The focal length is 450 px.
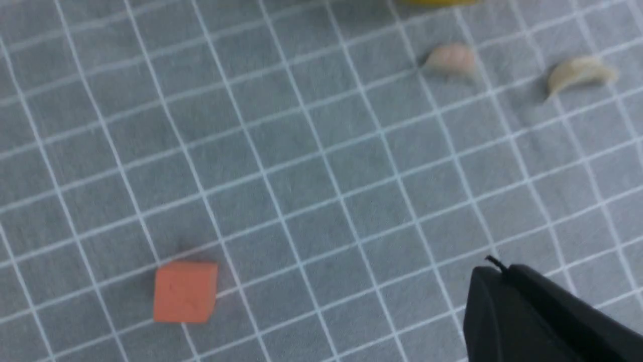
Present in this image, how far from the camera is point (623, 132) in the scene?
1.203 ft

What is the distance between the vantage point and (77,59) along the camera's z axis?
342 mm

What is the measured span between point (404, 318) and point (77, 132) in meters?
0.281

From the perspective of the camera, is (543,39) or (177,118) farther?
(543,39)

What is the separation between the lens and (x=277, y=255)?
342mm

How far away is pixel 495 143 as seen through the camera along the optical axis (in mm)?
359

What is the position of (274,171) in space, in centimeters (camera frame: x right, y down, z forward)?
(-3.8, -1.1, 34.5)

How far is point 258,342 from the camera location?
13.33 inches

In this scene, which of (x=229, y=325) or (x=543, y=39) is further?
(x=543, y=39)

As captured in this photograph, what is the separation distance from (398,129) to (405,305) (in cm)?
13.6

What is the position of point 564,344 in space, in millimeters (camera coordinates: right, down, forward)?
(45, 30, 85)

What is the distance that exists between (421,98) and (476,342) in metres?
0.275

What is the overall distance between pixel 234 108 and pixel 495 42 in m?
0.214

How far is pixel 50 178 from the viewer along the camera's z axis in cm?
33.4

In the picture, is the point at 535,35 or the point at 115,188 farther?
the point at 535,35

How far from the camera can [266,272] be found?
34.1 cm

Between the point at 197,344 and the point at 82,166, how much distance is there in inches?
6.16

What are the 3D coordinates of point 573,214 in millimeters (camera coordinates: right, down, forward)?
(196, 22, 358)

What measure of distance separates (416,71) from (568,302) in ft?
0.944

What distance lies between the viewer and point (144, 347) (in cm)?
33.3

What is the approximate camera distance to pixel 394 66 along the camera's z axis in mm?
359
